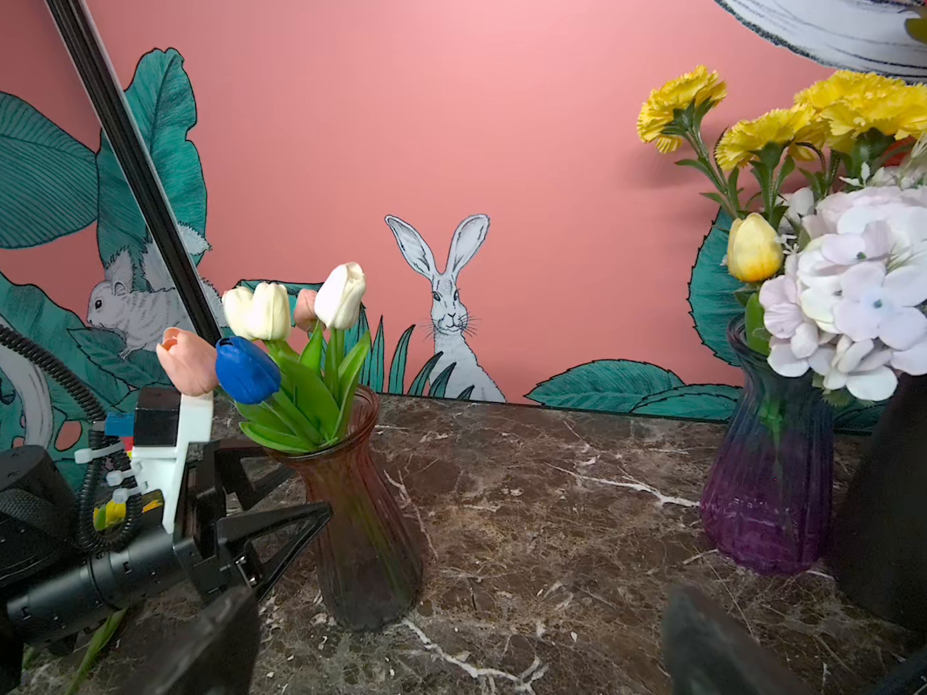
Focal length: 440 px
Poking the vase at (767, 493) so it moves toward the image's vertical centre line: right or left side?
right
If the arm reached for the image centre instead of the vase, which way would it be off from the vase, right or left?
left
